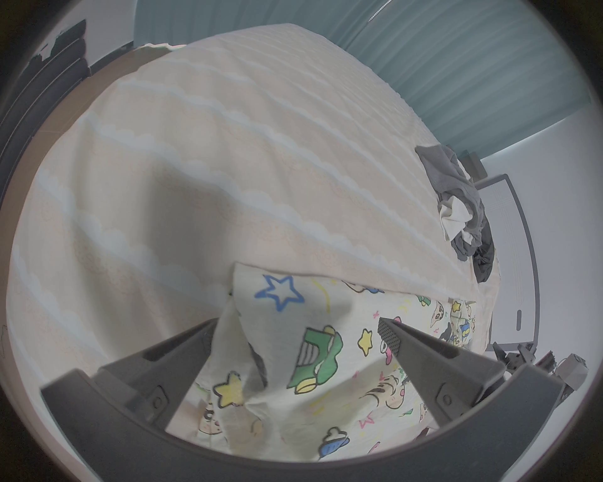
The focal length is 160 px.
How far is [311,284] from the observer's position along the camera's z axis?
10.4cm

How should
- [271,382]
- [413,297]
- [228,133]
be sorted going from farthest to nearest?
1. [413,297]
2. [228,133]
3. [271,382]

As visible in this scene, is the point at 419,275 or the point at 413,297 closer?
the point at 413,297

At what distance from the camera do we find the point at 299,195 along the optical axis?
145 mm

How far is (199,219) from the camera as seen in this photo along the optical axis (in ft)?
0.33

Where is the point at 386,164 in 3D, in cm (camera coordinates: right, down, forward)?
(14.5, -13.1, 24.3)

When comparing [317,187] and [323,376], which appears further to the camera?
[317,187]

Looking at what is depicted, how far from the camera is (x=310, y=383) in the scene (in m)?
0.08

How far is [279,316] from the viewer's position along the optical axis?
0.263ft

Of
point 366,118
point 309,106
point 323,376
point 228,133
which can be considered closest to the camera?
point 323,376

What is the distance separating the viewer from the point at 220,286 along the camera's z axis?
0.318 ft

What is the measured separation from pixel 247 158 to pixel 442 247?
0.41 m

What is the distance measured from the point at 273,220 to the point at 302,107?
0.18 m

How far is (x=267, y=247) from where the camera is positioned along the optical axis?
0.12 metres

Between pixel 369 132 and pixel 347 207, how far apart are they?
20.1 cm

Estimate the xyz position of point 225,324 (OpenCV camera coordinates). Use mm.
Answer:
(-42, 46, 80)

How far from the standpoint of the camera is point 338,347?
10.0 cm

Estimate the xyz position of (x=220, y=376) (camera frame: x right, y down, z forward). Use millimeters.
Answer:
(-44, 74, 67)

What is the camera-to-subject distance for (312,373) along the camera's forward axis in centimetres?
8.3

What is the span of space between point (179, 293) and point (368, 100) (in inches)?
20.71

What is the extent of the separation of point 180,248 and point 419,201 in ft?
1.22

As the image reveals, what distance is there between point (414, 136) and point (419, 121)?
453 millimetres

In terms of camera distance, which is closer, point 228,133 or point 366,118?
point 228,133
